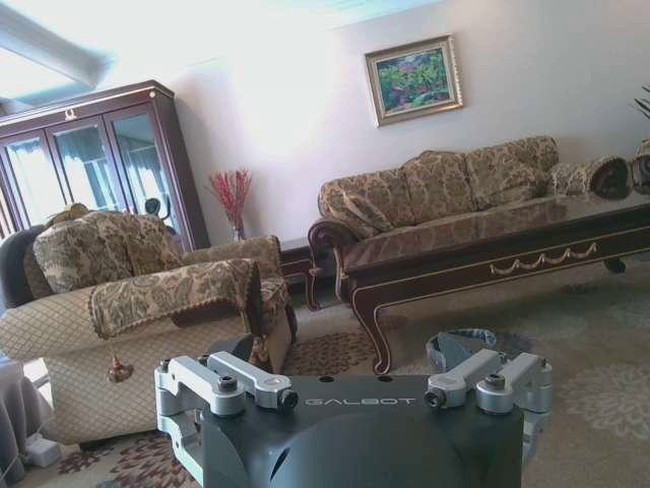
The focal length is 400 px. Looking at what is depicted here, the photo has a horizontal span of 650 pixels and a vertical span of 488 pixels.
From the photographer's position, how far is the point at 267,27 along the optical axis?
140.98 inches

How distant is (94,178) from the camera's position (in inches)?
134.91

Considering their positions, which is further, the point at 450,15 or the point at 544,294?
the point at 450,15

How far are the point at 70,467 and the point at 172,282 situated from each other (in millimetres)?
883

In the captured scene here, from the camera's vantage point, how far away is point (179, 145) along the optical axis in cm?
356.9

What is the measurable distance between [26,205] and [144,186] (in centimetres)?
107.4

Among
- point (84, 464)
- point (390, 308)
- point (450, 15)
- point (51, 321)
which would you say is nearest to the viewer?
point (51, 321)

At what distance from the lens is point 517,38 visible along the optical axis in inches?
138.52

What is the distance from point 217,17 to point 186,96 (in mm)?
729

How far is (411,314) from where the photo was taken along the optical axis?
249.6 centimetres

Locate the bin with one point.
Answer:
(462, 347)

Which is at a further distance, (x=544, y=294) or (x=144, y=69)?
(x=144, y=69)

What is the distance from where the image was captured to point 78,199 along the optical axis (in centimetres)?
338.7

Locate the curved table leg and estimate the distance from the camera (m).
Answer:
(381, 337), 1.790 m

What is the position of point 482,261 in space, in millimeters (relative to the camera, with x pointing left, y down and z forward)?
(-667, 53, 1703)

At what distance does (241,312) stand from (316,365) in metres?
0.745

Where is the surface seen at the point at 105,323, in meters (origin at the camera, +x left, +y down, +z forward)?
(0.786, 0.264, 1.412)

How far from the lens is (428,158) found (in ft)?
11.433

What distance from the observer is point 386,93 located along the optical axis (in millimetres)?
3610
